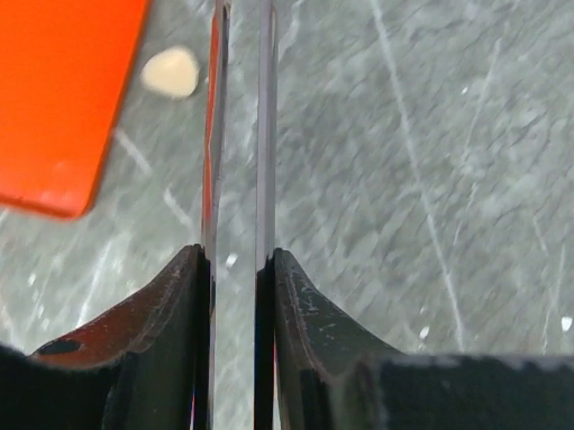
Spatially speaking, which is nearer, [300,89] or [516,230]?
[300,89]

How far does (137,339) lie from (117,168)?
0.831 ft

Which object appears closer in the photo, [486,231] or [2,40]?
[2,40]

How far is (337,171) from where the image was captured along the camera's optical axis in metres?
0.333

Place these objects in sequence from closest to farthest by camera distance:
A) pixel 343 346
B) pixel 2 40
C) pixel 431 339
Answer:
pixel 343 346 → pixel 2 40 → pixel 431 339

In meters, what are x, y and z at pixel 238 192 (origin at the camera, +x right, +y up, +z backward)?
(-0.033, 0.015, -0.323)

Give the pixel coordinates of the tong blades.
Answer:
[265,97]

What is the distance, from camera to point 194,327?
12.1 centimetres

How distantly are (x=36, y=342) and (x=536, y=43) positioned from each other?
0.403 m

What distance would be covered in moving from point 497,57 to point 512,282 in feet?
0.528

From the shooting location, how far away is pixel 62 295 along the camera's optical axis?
30.5 cm

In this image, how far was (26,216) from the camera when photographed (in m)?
0.301

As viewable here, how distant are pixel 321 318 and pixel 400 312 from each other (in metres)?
0.263

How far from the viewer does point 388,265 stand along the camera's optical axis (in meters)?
0.339

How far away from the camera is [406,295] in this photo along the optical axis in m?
0.340

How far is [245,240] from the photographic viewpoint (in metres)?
0.323

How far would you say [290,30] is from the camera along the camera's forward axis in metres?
0.329

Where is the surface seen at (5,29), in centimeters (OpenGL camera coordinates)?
(-18.2, 11.9, -29.7)
